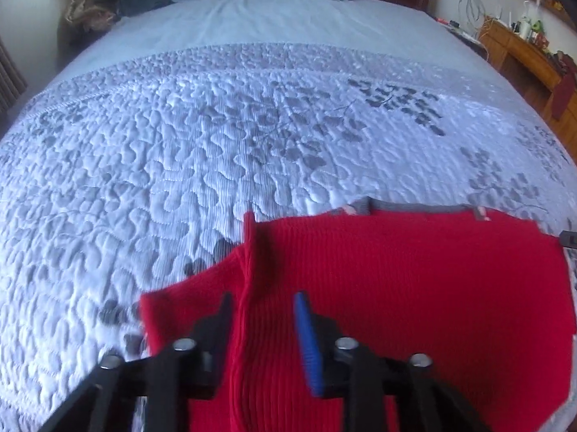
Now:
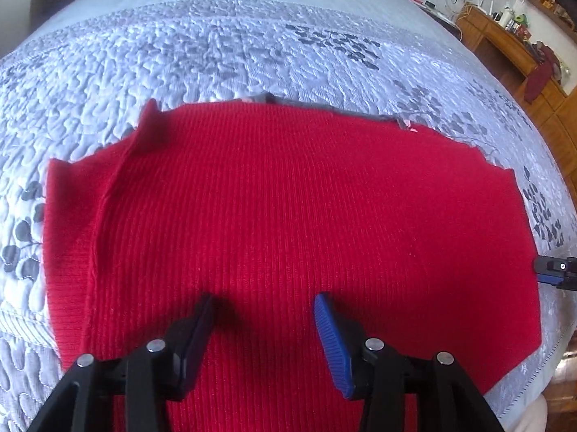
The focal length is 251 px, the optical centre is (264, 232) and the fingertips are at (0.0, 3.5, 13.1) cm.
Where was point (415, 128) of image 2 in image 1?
[488, 215]
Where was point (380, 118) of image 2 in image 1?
[460, 209]
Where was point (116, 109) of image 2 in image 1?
[196, 207]
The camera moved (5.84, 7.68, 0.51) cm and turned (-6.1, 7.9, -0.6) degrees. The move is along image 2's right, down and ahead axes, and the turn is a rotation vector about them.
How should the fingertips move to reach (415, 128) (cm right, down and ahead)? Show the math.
In image 1: (488, 215)
Lens distortion: too large to triangulate
Estimated depth ≈ 22.8 cm
Right of the camera ≈ 17.2 cm
Down from the camera ≈ -11.9 cm
From the fingertips = (right, down, depth) - fingertips = (17.2, -11.9, 22.8) - (0.0, 3.5, 13.1) = (17.2, -15.4, 9.7) cm
Between the fingers? no
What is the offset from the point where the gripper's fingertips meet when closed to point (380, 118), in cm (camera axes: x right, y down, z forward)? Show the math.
In image 1: (460, 209)
Lens distortion: too large to triangulate
Estimated depth ≈ 23.5 cm
Right of the camera ≈ 12.9 cm
Down from the camera ≈ -12.7 cm
From the fingertips = (right, down, depth) - fingertips = (12.9, -12.7, 23.5) - (0.0, 3.5, 13.1) = (12.9, -16.2, 10.4) cm
Between the fingers? no
